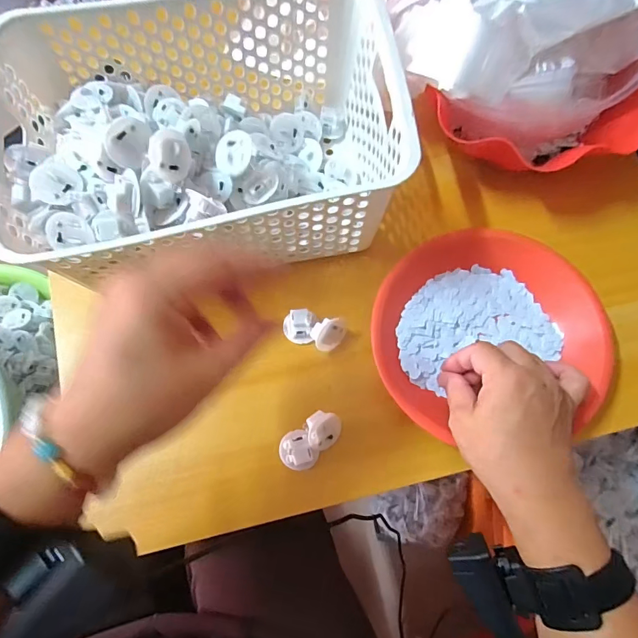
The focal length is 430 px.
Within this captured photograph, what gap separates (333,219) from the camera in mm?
344

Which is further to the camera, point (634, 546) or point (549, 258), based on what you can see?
point (634, 546)

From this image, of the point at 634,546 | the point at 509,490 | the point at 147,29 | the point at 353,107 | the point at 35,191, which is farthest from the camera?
the point at 634,546

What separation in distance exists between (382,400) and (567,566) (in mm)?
172

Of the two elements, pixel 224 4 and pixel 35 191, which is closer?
pixel 35 191

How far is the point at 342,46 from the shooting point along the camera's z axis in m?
0.421

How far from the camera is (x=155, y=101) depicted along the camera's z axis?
377mm

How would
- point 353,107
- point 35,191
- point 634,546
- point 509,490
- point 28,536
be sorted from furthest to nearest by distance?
1. point 634,546
2. point 353,107
3. point 35,191
4. point 509,490
5. point 28,536

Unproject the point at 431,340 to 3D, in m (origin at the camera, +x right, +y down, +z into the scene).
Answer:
(0.098, 0.021, 0.380)

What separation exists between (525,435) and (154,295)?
245 millimetres

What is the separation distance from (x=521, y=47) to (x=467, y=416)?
0.948 feet

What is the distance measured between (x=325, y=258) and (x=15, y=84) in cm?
28.5

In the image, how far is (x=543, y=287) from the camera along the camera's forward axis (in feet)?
1.299

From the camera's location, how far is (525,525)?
0.262m

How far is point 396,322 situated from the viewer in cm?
38.2

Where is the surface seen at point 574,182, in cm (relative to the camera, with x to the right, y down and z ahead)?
(24.7, -12.9, 44.3)

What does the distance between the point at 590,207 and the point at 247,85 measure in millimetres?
351

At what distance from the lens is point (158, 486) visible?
33.1cm

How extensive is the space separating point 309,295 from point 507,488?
223 millimetres

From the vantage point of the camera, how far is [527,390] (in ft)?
0.954

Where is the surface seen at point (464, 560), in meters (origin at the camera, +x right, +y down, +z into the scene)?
(0.102, 0.170, 0.285)

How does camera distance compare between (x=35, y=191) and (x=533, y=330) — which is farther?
(x=533, y=330)

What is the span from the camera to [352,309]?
0.397 metres
